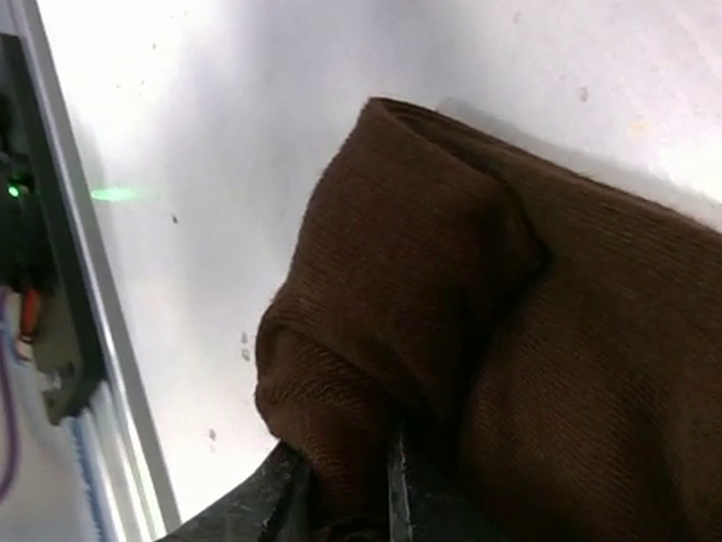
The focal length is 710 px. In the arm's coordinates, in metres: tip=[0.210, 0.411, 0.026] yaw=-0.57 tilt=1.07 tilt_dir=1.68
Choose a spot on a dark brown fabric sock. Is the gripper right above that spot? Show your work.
Dark brown fabric sock: pixel (645, 391)
Where the gripper would land: (424, 418)
Offset right in the image ≈ 0.061 m
Offset up in the image ≈ 0.016 m
Image right, in the arm's axes = (cos(yaw), sin(yaw)) = (cos(-0.57), sin(-0.57)) = (0.842, -0.540)
Image up, in the arm's axes = (-sin(yaw), cos(yaw)) = (0.540, 0.842)
Move = offset right * image right + offset up * image up = 0.061 * (0.842, -0.540) + 0.016 * (0.540, 0.842) = (0.060, -0.019) m
Goal = tip + move = (0.210, 0.411) + (0.060, -0.019) = (0.270, 0.392) m
Length of the move = sqrt(0.060^2 + (-0.019)^2) = 0.063 m
Lined up (within 0.02 m)? 0.063 >= 0.02, so no
